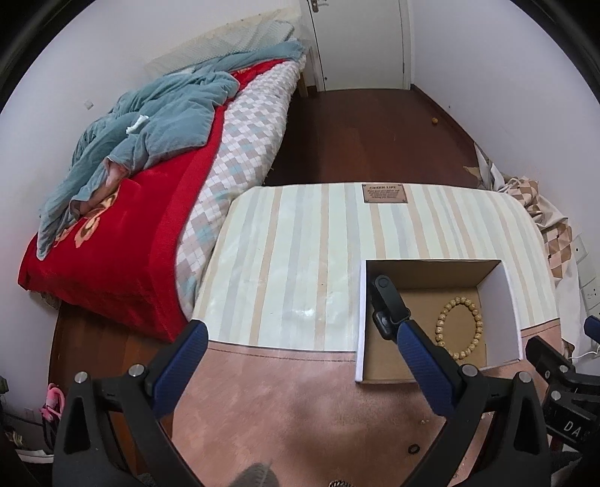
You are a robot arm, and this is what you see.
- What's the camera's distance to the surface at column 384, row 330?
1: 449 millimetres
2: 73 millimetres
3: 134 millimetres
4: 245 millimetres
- 4
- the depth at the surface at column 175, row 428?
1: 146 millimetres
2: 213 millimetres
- 2
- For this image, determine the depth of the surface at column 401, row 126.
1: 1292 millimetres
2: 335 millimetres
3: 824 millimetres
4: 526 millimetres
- 1
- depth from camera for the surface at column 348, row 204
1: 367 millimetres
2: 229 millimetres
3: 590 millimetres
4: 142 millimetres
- 1
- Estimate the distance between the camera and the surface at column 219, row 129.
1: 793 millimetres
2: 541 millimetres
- 2
